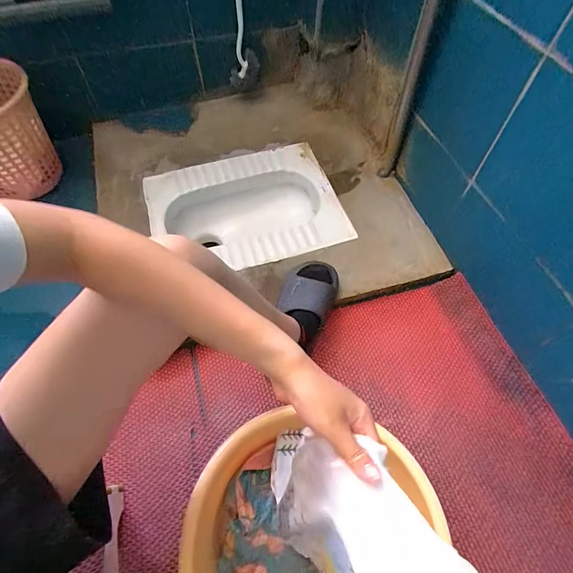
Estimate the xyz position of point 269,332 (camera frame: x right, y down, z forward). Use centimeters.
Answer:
(-1.5, 4.1, 31.9)

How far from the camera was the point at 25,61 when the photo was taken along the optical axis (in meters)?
0.872

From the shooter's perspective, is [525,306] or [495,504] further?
[525,306]

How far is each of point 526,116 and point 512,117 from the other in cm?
2.1

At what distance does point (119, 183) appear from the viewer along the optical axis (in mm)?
1032

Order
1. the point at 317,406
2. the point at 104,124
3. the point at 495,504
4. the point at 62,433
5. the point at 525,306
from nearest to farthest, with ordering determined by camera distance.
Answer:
the point at 317,406 → the point at 62,433 → the point at 495,504 → the point at 525,306 → the point at 104,124

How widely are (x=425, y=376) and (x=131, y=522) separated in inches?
24.26

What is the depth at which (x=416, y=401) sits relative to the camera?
73.4cm

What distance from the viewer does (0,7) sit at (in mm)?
699

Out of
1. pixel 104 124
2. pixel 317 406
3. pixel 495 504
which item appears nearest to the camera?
pixel 317 406

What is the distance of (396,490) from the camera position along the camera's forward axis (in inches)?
11.17

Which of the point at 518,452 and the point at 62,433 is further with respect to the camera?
the point at 518,452

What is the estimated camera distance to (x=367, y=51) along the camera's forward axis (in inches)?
39.79

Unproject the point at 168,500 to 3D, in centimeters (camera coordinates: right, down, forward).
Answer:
(-21.0, 38.1, 63.7)

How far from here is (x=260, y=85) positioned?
3.817ft

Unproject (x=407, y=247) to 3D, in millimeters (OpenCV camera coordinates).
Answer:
(297, -96, 878)

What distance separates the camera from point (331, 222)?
3.009ft

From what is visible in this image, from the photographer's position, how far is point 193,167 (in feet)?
3.393

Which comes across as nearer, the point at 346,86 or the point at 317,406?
the point at 317,406

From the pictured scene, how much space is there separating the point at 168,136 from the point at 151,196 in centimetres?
19.0

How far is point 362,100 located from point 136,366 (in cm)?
104.0

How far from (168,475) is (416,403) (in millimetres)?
501

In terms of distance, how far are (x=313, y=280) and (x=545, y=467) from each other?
551 millimetres
